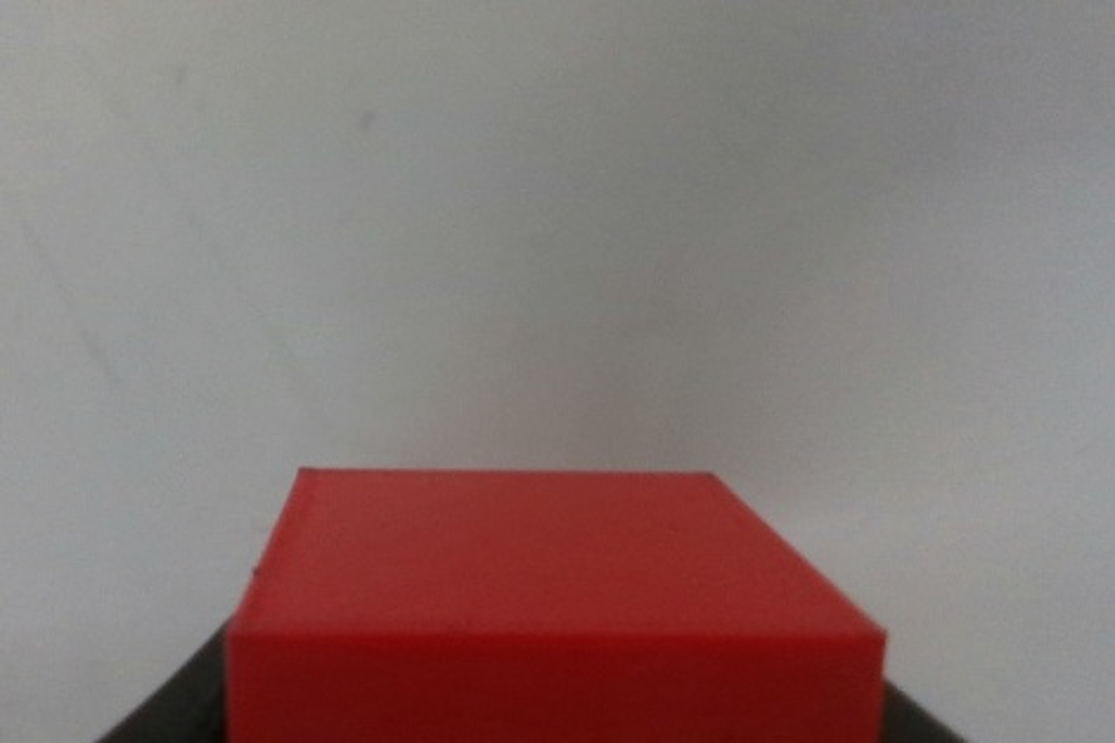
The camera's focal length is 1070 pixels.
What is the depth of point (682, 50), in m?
0.163
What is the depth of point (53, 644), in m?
0.180
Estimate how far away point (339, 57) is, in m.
0.166
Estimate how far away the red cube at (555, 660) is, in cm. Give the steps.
Real size ≈ 5.3 cm
Edge pixels: (228, 660), (881, 660)
Size in pixels = 881 - 228 = 653 px
Depth = focal length · real size / size in pixels = 1070 · 5.3 / 653 = 8.7 cm
